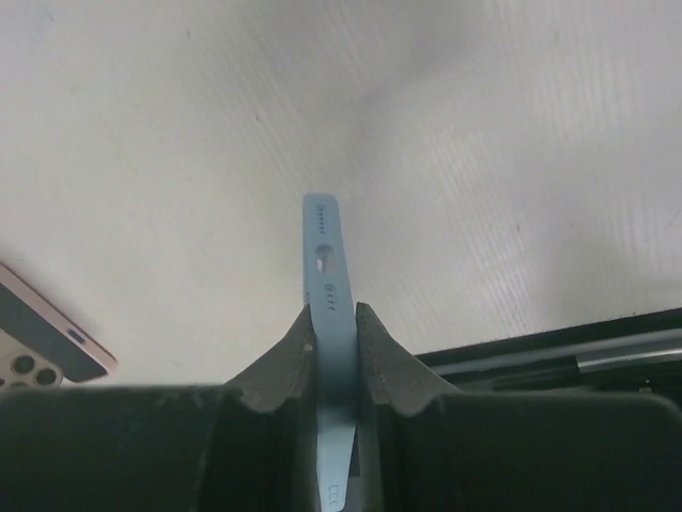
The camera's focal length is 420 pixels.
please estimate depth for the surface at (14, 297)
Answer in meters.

0.360

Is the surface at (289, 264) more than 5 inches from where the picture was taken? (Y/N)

Y

